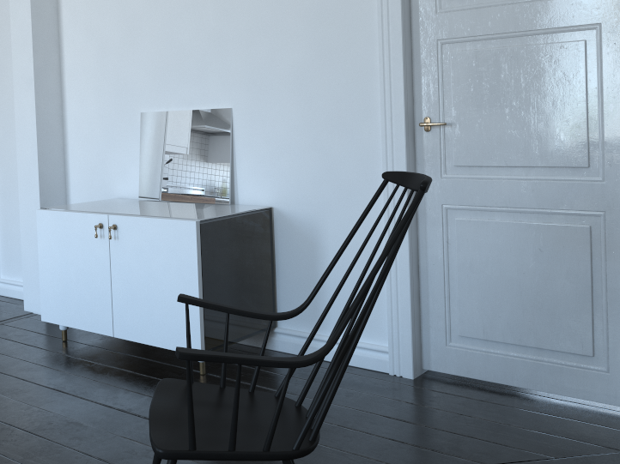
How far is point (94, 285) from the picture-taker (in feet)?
12.6

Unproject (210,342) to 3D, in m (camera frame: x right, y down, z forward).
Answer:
(-1.19, 1.31, 9.23)

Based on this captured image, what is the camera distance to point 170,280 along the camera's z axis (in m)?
3.51

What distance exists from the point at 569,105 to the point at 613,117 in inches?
6.6

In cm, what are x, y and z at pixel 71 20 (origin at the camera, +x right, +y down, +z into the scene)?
(-149, -132, 455)

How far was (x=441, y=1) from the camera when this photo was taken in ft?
10.5

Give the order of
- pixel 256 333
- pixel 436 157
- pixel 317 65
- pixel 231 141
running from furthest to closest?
pixel 256 333
pixel 231 141
pixel 317 65
pixel 436 157

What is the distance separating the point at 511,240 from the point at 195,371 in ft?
5.15

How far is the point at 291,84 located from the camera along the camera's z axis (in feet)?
12.0

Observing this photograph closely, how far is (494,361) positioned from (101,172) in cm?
256

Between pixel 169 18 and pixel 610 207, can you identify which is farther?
pixel 169 18

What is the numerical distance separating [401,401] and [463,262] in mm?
641

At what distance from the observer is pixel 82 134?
15.2 ft

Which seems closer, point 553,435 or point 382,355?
point 553,435

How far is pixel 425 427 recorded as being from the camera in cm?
295

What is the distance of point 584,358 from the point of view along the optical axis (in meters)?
3.09

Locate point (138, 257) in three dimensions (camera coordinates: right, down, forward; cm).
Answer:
(-82, 12, 362)

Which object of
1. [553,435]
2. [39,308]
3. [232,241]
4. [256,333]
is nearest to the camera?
[553,435]

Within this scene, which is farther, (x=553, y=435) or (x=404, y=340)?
(x=404, y=340)

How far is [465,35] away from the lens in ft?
10.3

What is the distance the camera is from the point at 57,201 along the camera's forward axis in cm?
475

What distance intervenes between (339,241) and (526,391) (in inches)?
40.6

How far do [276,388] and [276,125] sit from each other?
1257mm
